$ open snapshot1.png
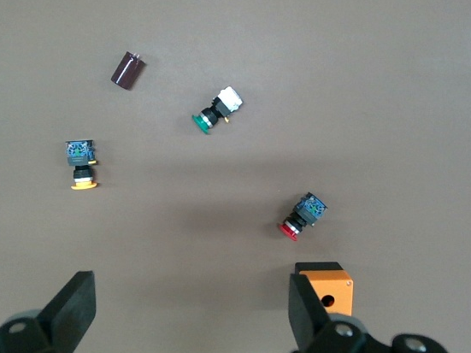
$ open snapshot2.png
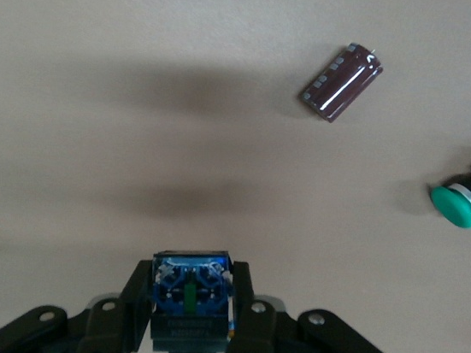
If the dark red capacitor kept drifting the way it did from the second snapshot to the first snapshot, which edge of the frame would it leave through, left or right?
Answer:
Left.
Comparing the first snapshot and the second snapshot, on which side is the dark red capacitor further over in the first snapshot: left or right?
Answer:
Left.
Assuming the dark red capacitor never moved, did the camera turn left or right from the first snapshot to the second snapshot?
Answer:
Left.
